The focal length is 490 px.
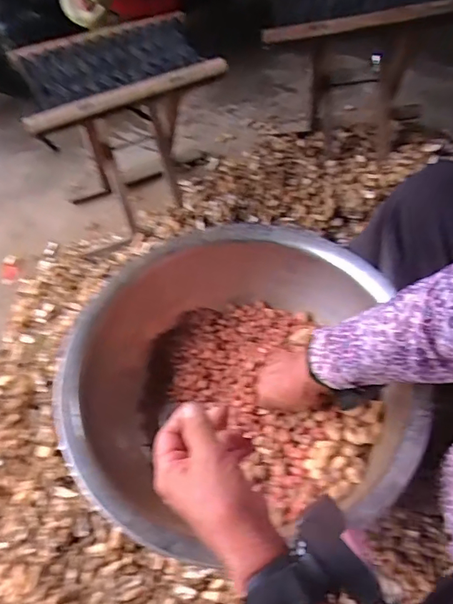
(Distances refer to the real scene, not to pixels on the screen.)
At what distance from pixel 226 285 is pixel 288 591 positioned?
530mm

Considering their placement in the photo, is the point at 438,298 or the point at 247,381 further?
the point at 247,381

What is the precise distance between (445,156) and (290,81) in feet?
1.36

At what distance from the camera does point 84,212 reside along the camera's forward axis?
1.05 m

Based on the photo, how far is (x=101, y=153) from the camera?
33.62 inches

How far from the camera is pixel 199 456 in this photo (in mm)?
362

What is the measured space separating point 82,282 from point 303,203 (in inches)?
16.73

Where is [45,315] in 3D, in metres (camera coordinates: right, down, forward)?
(-0.314, 0.023, 0.839)

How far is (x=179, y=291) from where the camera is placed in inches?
30.89

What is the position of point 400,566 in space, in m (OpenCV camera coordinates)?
(0.222, 0.338, 0.641)

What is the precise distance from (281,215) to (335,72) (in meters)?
0.45

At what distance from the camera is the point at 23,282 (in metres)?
0.96

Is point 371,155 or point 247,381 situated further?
point 371,155

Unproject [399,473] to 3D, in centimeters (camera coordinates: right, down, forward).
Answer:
(18.3, 18.1, 52.7)

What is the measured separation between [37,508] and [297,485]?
0.39 meters

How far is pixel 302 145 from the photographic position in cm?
101.3

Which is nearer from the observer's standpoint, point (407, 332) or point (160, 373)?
point (407, 332)

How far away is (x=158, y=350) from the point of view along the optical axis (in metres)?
0.81

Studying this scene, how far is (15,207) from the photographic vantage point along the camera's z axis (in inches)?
41.21

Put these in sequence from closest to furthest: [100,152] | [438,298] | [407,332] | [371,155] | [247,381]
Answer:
[438,298], [407,332], [247,381], [100,152], [371,155]

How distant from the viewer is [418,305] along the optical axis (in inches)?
16.63

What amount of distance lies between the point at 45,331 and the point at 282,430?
1.422 feet

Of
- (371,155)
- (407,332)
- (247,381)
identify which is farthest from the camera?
(371,155)
